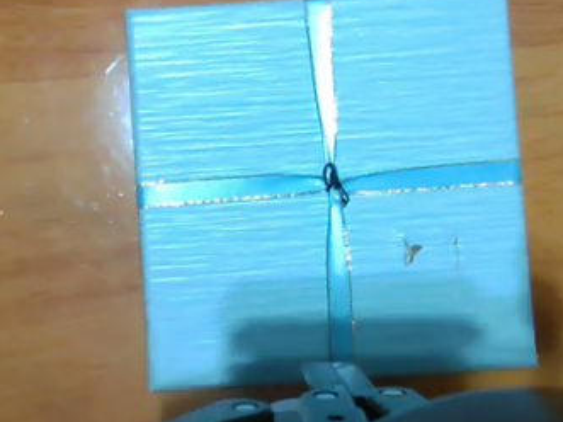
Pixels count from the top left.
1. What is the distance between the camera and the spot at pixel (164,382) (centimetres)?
Approximately 27.5 centimeters
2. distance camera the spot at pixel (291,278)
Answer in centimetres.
Approximately 27.9 centimeters
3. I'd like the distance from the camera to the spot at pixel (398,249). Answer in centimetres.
Approximately 28.4 centimeters
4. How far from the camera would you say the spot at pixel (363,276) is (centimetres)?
Approximately 28.2 centimeters
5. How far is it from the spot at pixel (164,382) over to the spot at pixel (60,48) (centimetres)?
Approximately 14.0 centimeters
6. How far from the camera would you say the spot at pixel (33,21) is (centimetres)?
Approximately 30.6 centimeters
